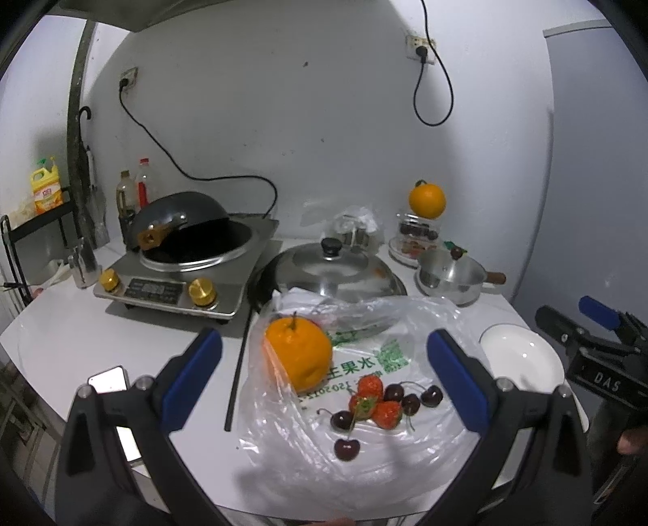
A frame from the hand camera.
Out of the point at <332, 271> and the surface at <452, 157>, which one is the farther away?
the surface at <452, 157>
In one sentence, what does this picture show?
A white kitchen counter holds fruit on a clear plastic bag, surrounded by pans, a portable cooker and a white dish, with dark gripper jaws in the foreground.
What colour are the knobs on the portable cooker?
The knobs are gold.
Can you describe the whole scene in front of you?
You are looking over a white counter against a pale wall, with black grippers with blue pads reaching in from both sides. In the middle, an orange round fruit, strawberries and dark cherries rest on a clear plastic bag. Around them are a portable cooker with a dark pan, a covered pan, a small metal pot, a white dish and a phone with a lit screen.
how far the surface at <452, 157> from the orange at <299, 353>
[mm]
698 millimeters
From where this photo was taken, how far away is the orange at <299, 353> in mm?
259 millimeters
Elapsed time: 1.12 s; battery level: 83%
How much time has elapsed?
1.12 s
